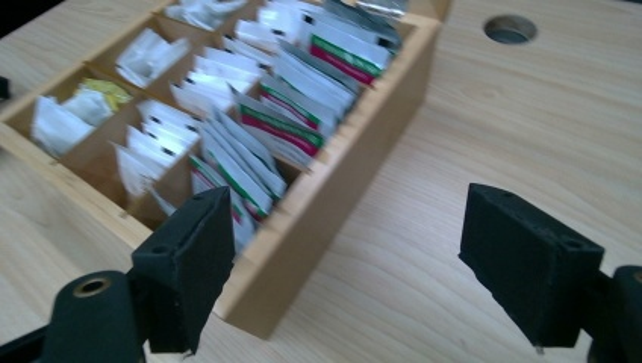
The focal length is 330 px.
- dist pixel (556, 233) to the tea box located at (356, 182)? In centimeters, please.
- 15.2 centimetres.
- Where along the depth axis is the tea box located at (356, 182), counting from the camera? In centimeters, please.
- 21.8 centimetres.
- Pixel (617, 260) to pixel (65, 59), how far? In centimeters, please.
- 55.3 centimetres.
- Find out if pixel (560, 80) is farther than 70 centimetres from the camera
Write 1 for yes and 0 for no.
- 0
- Any idea how far pixel (560, 80) is from pixel (554, 210)? In centimeters, please.
- 13.2 centimetres.
- Depth of pixel (214, 83) from the viewer? In centimeters, please.
- 22.0 centimetres.
- Would you say pixel (209, 241) lies more than 4 centimetres from where the camera is? Write 1 for yes and 0 for no.
- 1
